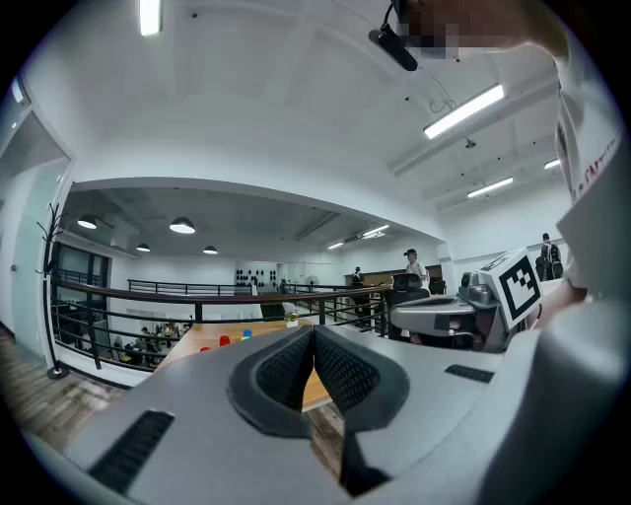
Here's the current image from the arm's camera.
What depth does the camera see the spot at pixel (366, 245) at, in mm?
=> 5799
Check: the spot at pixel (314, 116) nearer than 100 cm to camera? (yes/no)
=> no
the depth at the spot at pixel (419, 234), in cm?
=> 307.2
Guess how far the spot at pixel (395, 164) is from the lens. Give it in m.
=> 2.709
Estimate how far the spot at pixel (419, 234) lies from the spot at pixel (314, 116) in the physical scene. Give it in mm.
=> 3291
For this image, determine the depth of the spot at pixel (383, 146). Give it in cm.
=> 231.9
